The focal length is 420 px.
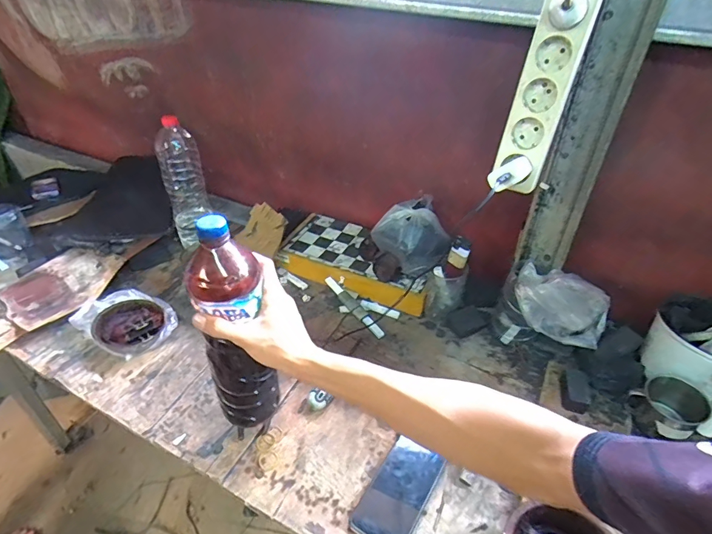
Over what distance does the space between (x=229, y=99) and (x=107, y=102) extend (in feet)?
1.63

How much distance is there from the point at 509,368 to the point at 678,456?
0.49 meters

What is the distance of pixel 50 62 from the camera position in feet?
3.83

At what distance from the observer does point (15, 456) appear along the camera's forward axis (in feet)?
4.51

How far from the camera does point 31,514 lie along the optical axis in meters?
1.23

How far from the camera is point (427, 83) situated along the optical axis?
709 millimetres

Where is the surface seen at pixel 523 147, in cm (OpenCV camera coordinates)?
(21.2, -15.2, 53.1)

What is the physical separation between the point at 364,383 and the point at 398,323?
0.42 m

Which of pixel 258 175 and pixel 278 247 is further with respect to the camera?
pixel 258 175

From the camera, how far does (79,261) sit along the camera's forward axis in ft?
2.89

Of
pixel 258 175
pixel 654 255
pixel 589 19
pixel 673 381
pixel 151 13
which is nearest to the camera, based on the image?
pixel 589 19

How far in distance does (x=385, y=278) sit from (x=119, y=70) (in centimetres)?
81.8

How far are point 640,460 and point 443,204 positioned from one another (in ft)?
2.08

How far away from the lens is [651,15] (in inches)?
18.83

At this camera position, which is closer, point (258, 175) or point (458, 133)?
point (458, 133)

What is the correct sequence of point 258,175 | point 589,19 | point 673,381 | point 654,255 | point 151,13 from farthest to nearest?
point 258,175, point 151,13, point 654,255, point 673,381, point 589,19

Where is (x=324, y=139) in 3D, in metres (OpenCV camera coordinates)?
(-0.065, -0.261, 0.857)

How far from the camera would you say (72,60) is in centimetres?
110.0

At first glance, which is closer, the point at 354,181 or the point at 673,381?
the point at 673,381

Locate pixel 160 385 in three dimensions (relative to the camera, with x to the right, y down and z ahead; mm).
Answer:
(-336, 203, 718)

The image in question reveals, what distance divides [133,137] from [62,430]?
96.2 centimetres

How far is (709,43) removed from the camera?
0.50 metres

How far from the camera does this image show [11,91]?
1.41 metres
